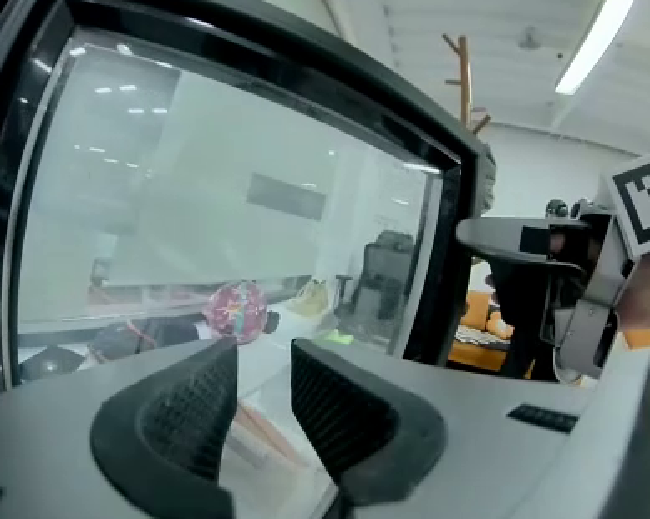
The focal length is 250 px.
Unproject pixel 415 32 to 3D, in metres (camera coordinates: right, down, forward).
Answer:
(0.942, -1.968, 1.741)

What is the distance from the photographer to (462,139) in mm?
196

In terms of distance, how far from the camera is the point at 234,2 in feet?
0.30

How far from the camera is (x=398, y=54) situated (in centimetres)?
207.4

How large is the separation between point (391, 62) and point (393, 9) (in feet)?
2.16

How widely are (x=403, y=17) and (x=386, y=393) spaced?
265.3 cm

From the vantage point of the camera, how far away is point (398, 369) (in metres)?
0.09

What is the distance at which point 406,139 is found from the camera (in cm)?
19.4

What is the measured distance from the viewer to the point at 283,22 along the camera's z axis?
10.8 cm

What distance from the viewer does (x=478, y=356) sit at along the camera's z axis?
2.23 meters

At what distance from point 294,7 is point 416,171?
148.6 cm

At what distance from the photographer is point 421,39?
5.927 feet

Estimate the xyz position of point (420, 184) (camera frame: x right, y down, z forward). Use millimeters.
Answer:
(89, -66, 225)
